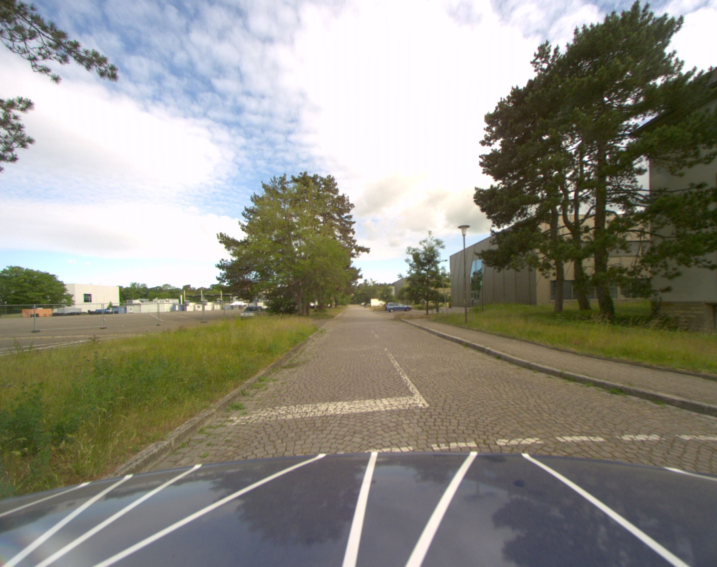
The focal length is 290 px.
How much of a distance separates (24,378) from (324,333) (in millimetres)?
12034

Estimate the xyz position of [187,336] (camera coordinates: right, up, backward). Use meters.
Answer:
(-6.62, -2.09, -11.72)

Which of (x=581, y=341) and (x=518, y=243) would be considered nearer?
(x=581, y=341)

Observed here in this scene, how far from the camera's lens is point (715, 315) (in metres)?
14.6

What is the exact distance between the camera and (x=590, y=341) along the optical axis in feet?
24.9

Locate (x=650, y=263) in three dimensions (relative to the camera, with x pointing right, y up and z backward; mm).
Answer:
(12499, 849, -11936)

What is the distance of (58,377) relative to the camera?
5.36 m

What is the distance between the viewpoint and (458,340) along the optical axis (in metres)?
11.6

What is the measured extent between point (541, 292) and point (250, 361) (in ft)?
101

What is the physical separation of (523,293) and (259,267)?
28611 mm

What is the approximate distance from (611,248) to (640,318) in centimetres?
911

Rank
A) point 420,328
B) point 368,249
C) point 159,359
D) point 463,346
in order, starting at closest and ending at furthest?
point 159,359
point 463,346
point 420,328
point 368,249

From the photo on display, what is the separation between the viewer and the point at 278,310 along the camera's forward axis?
32.1m

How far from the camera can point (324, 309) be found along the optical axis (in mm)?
35215

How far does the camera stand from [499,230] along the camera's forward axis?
67.4ft

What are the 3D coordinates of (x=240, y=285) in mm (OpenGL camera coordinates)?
(-13864, -299, -35933)

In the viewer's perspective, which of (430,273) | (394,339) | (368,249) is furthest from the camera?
(368,249)

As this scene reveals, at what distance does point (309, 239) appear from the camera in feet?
96.7

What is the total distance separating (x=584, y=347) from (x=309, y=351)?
29.3 ft

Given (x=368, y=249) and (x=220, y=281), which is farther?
(x=368, y=249)

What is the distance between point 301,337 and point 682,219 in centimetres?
1688

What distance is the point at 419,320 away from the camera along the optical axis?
2368cm

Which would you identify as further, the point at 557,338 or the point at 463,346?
the point at 463,346
